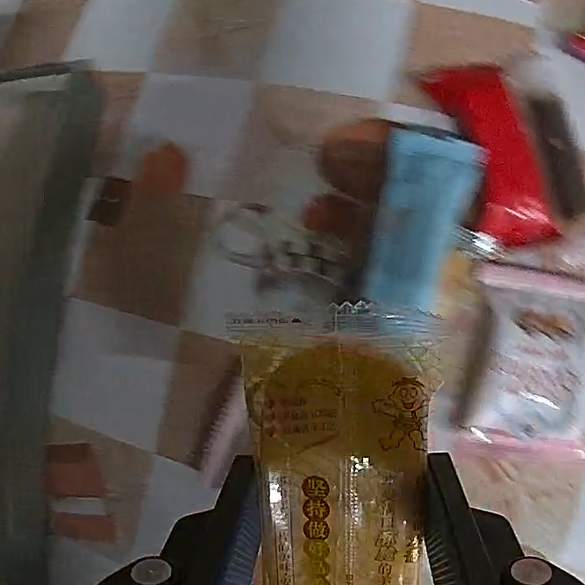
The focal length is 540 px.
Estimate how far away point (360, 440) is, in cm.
11.1
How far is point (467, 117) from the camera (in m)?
0.217
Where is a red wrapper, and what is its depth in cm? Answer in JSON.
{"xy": [514, 215], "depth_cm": 21.4}
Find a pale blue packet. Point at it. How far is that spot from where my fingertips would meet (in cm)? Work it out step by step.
Where the fingertips would meet: pixel (346, 479), depth ≈ 12.9 cm
Pale blue packet: pixel (431, 172), depth ≈ 21.2 cm
Ahead = object depth - fingertip depth = 21.2 - 12.9 = 8.3 cm
Right of the fingertips ≈ 3.6 cm
Down from the fingertips ≈ -10.1 cm
Total distance = sqrt(ahead^2 + right^2 + down^2) = sqrt(8.3^2 + 3.6^2 + (-10.1)^2) = 13.6 cm
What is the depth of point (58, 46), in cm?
26.7
